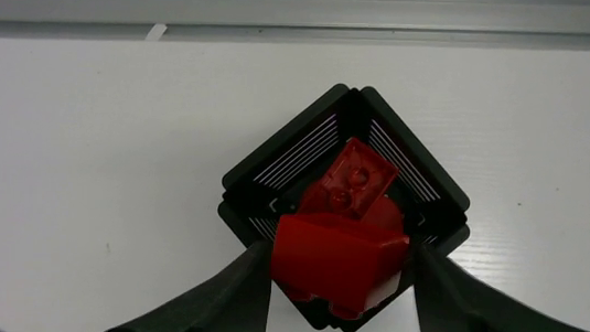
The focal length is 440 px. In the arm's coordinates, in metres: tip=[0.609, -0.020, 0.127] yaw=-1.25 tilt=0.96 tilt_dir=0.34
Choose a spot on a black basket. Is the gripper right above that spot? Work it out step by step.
Black basket: pixel (367, 118)
Going straight down, the gripper lands at: (341, 250)
Offset right in the picture ≈ 0.011 m
Offset up in the picture ≈ 0.061 m
Picture right, in the arm's axes = (cos(yaw), sin(yaw)) = (cos(-1.25), sin(-1.25)) = (0.315, -0.949)
Picture up, in the arm's axes = (-sin(yaw), cos(yaw)) = (0.949, 0.315)
Move = offset right * picture right + offset up * picture up = 0.011 * (0.315, -0.949) + 0.061 * (0.949, 0.315) = (0.061, 0.009) m
New position = tip + move = (0.609, -0.020) + (0.061, 0.009) = (0.670, -0.011) m
Length of the move = sqrt(0.061^2 + 0.009^2) = 0.062 m
Lined up (within 0.02 m)? 0.062 >= 0.02, so no
